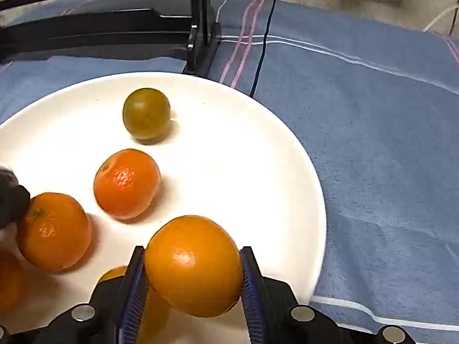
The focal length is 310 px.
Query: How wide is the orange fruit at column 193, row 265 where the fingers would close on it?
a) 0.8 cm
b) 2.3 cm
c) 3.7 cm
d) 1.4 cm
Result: c) 3.7 cm
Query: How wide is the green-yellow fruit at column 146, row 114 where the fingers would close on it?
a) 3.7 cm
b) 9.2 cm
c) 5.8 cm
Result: a) 3.7 cm
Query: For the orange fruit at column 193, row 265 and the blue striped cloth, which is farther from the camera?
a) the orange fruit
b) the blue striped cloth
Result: b) the blue striped cloth
